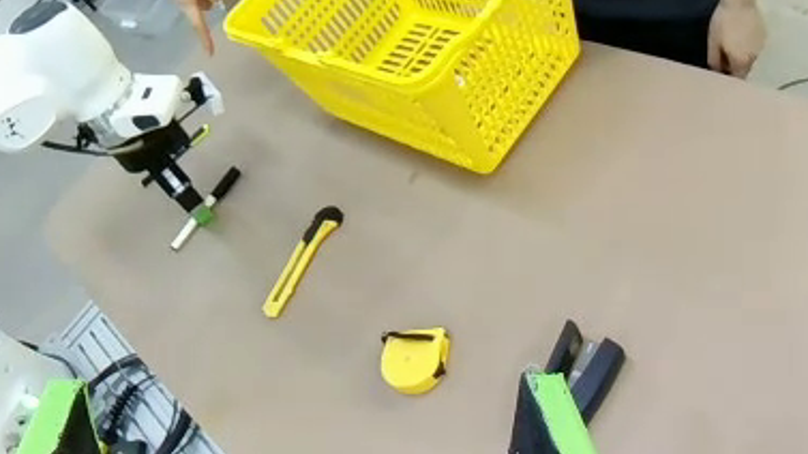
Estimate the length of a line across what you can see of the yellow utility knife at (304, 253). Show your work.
Actual size ≈ 14.2 cm
Endpoints: (265, 314), (335, 208)
Apparent size = √((335 - 265)² + (314 - 208)²) = 127 px
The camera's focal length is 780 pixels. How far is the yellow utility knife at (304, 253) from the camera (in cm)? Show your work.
Depth = focal length · actual size / apparent size = 780 · 14.2 / 127 = 87.2 cm
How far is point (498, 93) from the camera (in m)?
0.74
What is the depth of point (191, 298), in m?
0.93
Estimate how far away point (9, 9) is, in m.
4.36
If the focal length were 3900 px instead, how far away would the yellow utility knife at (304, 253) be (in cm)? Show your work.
Depth = focal length · actual size / apparent size = 3900 · 14.2 / 127 = 436.1 cm
